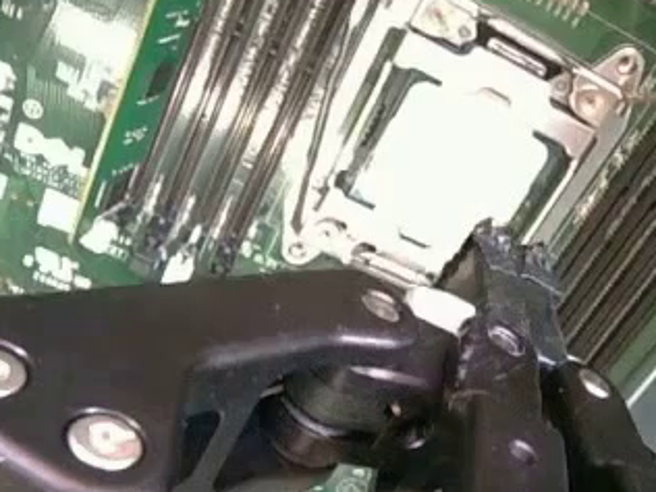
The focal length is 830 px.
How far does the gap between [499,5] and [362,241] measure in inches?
3.03

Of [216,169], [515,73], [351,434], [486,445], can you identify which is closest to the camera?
[486,445]

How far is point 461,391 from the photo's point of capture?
10.2 cm

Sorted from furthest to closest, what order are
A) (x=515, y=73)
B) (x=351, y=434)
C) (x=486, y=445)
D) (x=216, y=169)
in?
(x=216, y=169), (x=515, y=73), (x=351, y=434), (x=486, y=445)

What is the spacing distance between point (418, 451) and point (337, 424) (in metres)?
0.01

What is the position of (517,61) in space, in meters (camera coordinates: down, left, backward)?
(-0.048, -0.050, -0.217)

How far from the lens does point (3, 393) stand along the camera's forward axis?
7.2 cm

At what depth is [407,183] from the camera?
23.4cm

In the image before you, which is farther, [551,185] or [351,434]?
[551,185]

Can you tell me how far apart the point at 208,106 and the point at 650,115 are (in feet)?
0.40

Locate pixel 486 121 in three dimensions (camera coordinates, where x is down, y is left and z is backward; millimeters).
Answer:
(-34, -43, -224)

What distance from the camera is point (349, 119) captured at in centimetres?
23.2

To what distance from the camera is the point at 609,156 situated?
0.23 meters

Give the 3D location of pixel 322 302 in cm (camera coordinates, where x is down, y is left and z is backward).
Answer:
(0.7, 0.0, -10.8)

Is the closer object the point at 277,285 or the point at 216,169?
the point at 277,285

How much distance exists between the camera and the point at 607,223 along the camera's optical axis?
0.24 meters

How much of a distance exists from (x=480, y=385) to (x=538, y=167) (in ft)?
0.44

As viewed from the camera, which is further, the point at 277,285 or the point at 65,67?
the point at 65,67

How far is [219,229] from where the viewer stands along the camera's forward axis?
252 mm

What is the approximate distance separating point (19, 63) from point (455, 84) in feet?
0.38

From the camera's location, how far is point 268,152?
0.787 ft

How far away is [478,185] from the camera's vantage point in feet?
0.76

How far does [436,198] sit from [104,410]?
0.17 m
